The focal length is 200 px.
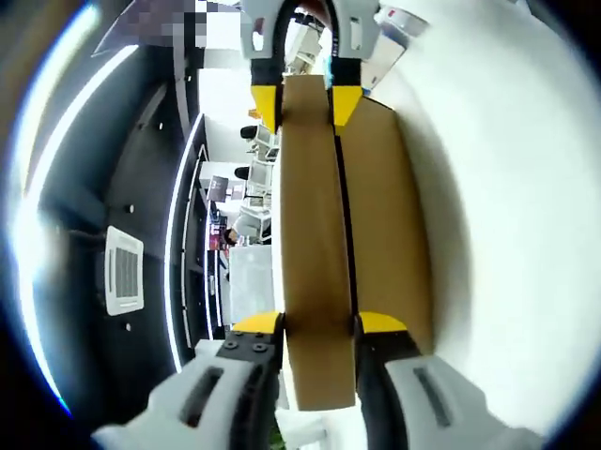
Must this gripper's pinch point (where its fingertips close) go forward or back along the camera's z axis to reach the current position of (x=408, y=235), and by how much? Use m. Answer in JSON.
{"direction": "forward", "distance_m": 0.039}

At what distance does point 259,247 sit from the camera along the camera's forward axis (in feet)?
3.609

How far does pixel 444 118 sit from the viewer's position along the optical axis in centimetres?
14.3

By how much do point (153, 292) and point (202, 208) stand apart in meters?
3.212

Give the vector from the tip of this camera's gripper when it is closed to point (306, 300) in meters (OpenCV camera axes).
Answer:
(-0.003, -0.004, -0.007)

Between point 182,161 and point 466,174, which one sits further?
point 182,161

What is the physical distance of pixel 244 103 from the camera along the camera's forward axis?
4.104m

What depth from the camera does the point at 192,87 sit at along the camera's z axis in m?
3.117

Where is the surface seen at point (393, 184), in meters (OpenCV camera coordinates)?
(0.074, -0.040, 0.173)

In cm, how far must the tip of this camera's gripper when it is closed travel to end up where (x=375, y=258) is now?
5.8

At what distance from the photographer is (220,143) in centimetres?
512.7

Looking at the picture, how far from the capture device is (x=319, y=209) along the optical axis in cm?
13.0

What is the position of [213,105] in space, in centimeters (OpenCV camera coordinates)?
(-263.8, -315.1, 393.0)

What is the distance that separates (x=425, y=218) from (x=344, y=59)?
0.533ft

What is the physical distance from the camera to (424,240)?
0.173 meters

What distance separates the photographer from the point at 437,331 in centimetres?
14.6

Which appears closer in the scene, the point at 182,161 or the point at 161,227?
the point at 161,227

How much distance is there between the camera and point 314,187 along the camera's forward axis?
0.133 metres

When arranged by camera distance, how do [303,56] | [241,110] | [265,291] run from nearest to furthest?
1. [265,291]
2. [303,56]
3. [241,110]

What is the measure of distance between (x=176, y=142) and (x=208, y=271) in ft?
11.996

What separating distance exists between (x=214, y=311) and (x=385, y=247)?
249.07 inches

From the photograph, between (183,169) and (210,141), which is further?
(210,141)

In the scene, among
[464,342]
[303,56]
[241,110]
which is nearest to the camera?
[464,342]

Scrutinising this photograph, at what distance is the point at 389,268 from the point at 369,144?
11.6cm

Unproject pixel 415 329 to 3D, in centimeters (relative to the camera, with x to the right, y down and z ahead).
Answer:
(9.0, 9.2, 14.3)

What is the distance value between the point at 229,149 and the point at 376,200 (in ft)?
20.352

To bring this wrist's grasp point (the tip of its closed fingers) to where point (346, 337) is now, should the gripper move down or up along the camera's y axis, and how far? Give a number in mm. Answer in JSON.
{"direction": "down", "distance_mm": 23}
